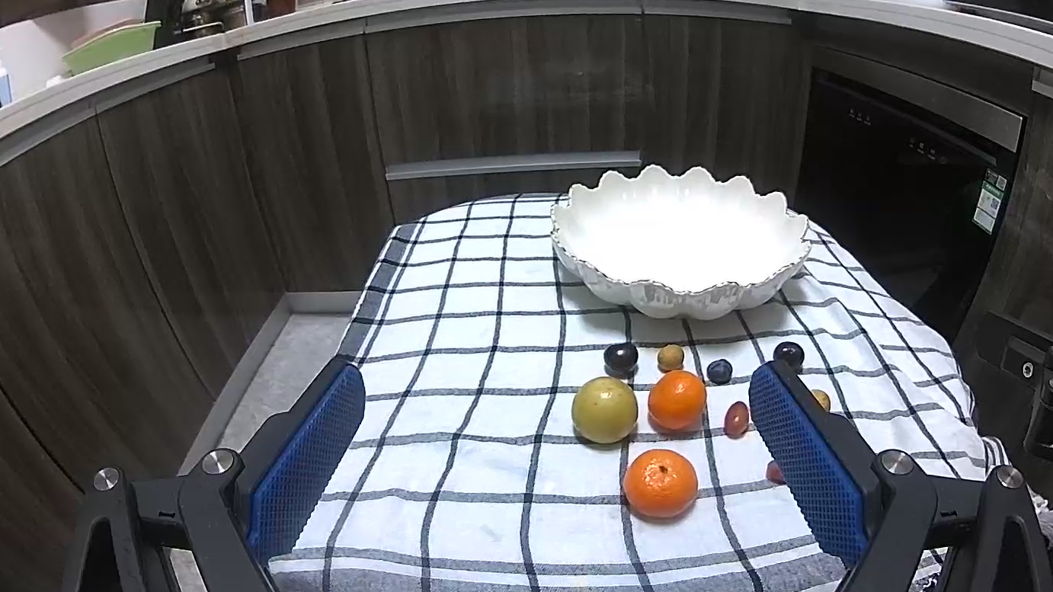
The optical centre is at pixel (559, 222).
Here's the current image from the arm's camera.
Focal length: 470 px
Q1. How is the small dark blue berry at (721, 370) positioned relative to the camera? Give its x, y, z in m, where the axes are x right, y down, z forward.
A1. [0.137, 0.116, 0.359]

